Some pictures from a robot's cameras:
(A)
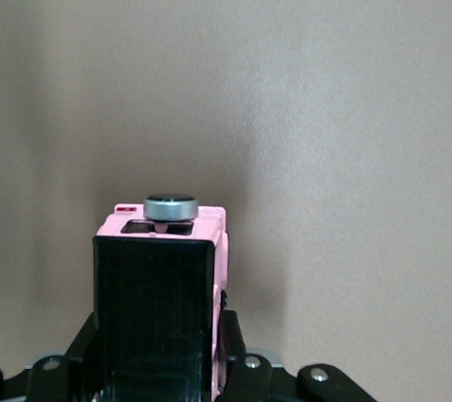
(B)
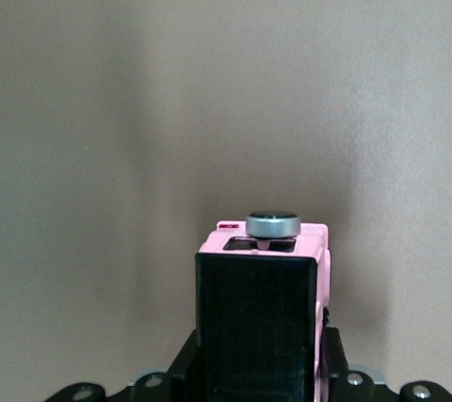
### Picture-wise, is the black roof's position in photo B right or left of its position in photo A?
right

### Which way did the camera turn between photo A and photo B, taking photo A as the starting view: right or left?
left

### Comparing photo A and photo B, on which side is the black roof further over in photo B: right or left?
right

